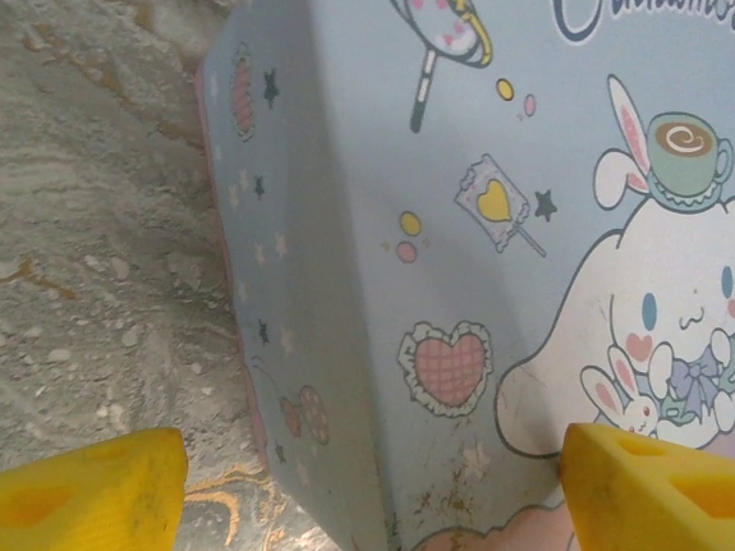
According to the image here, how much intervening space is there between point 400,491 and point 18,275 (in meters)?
0.097

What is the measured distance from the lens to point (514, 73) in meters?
0.082

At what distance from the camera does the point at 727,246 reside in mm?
128

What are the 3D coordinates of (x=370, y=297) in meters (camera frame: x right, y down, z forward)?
(0.000, 0.003, 0.070)

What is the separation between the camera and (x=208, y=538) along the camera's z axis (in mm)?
135

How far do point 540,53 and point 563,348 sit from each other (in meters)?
0.053

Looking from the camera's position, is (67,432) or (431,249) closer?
(431,249)

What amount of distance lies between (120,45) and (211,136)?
1.25 inches

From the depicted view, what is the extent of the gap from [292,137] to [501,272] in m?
0.041

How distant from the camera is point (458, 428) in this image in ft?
0.259

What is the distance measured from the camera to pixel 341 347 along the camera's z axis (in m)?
0.077

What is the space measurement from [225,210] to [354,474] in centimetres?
7.2

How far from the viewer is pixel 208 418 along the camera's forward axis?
134mm

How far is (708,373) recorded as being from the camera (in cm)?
12.0

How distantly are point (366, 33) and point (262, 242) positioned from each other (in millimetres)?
47

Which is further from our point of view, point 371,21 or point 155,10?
point 155,10

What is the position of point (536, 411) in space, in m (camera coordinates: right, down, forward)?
(0.030, 0.024, 0.089)

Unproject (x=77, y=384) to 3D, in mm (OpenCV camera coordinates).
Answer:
(-69, 26, 118)

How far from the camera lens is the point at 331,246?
7.4 centimetres

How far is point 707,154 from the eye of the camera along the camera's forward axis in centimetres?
11.9

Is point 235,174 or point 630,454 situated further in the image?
point 235,174
